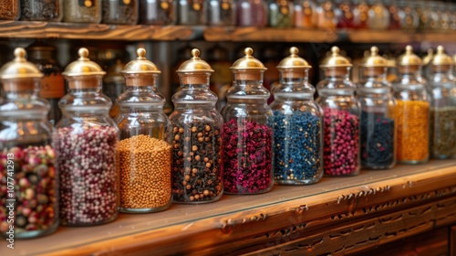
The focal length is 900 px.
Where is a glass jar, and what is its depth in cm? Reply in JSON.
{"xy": [87, 148], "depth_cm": 104.0}
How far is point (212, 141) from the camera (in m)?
1.156
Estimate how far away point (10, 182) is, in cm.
99.0
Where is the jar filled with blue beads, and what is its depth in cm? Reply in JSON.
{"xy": [296, 125], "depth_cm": 125.3}
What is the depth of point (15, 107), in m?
1.005
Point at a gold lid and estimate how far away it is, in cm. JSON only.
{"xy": [83, 66], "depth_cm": 105.3}
